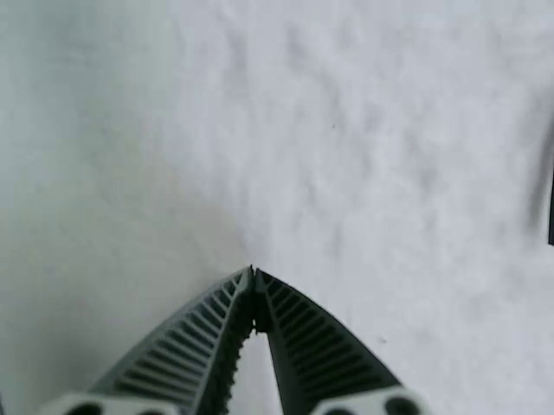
how far point (193, 206) from point (519, 218)
Answer in cm. No need to be exact. Answer in JSON. -> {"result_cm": 10}
What distance separates point (337, 165) from the camera? Answer in cm. No need to be exact. Answer in JSON. -> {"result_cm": 12}
Estimate depth: point (73, 65). Answer in cm. No need to be exact. Answer in JSON. -> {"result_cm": 13}
I'd like the distance from the camera to point (207, 163). Answer in cm. No need to be exact. Answer in JSON. -> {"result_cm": 13}
what is distance of point (528, 295) to the camera
Answer in cm. No need to be exact. Answer in JSON. -> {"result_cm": 12}
Compute the depth of point (193, 206) in camera coordinates. Answer in cm. No need to be exact. Answer in JSON. -> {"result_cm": 13}
